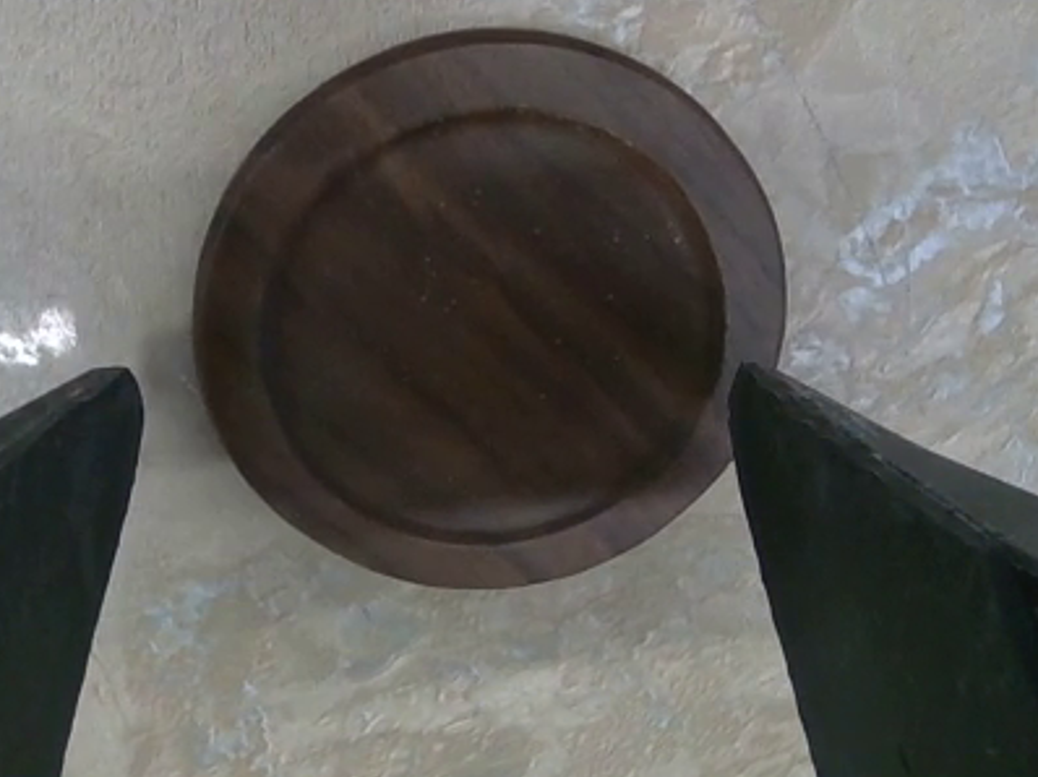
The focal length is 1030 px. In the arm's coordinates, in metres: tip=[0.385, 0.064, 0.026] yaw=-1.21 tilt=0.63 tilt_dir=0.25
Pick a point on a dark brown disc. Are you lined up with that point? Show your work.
Dark brown disc: at (489, 280)
Spot straight below the gripper: (430, 375)
Error right in the picture ≈ 0.008 m
Error up in the picture ≈ 0.015 m
Picture right, in the arm's axes = (cos(yaw), sin(yaw)) = (cos(-1.21), sin(-1.21)) = (0.353, -0.936)
Picture up, in the arm's axes = (-sin(yaw), cos(yaw)) = (0.936, 0.353)
Move = error right · picture right + error up · picture up = 0.008 · (0.353, -0.936) + 0.015 · (0.936, 0.353) = (0.017, -0.002) m
Goal = tip + move = (0.385, 0.064) + (0.017, -0.002) = (0.402, 0.062) m
Length of the move = √(0.017² + (-0.002)²) = 0.017 m
Lined up (within 0.02 m)? 0.017 < 0.02, so yes
